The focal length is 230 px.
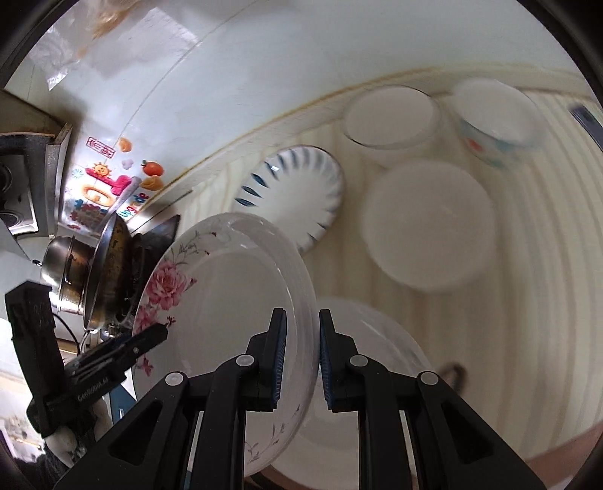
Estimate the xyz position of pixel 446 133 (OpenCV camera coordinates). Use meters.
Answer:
(0.188, -0.159, 0.223)

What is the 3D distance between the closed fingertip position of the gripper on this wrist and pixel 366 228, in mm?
102

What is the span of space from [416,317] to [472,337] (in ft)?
0.200

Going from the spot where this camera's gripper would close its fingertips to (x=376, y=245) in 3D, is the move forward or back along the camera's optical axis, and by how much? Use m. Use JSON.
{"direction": "forward", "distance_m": 0.054}

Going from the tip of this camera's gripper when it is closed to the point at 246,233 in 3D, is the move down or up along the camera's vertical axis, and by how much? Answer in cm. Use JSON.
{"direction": "up", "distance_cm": 5.3}

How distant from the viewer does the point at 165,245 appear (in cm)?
50.1

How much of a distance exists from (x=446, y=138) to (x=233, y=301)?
302 mm

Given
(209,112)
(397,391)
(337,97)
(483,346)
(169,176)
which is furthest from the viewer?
(169,176)

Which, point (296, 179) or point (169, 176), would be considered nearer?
point (296, 179)

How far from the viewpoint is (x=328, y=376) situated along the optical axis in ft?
0.250

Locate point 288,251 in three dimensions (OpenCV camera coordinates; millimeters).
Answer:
(-6, -3, 132)

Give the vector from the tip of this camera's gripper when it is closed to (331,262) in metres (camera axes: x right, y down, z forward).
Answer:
(0.035, -0.030, 0.130)

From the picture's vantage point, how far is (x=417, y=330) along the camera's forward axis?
0.191 m

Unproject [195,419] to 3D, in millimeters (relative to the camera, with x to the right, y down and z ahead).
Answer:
(-37, 57, 61)

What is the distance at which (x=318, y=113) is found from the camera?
310 millimetres

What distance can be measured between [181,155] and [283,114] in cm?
23.6

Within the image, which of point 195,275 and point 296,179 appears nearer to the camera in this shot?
point 195,275

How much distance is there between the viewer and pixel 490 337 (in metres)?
0.149

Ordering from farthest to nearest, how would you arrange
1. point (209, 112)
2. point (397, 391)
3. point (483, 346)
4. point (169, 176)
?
point (169, 176) → point (209, 112) → point (483, 346) → point (397, 391)

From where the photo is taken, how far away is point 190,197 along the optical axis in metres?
0.498

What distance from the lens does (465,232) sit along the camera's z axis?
17.0 cm

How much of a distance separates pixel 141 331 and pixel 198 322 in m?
0.066

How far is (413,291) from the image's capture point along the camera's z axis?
0.204 m

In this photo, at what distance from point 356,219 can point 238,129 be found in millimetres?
268

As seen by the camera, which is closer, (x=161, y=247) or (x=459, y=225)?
(x=459, y=225)

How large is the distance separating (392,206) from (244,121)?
29.2 cm

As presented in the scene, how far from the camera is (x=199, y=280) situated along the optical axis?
193mm
